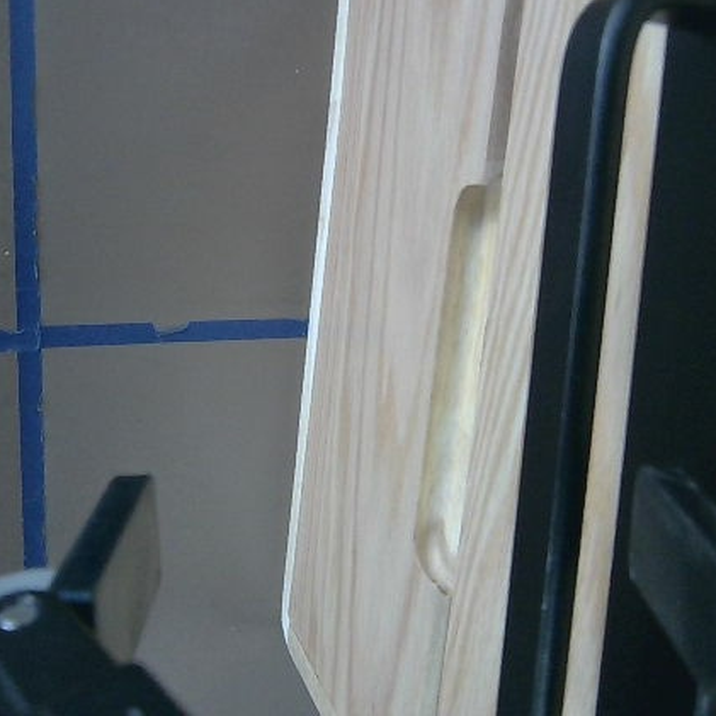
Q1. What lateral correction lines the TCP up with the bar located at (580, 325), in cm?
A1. 3.2 centimetres right

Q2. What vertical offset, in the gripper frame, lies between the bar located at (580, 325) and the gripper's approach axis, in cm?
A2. 3.8 centimetres up

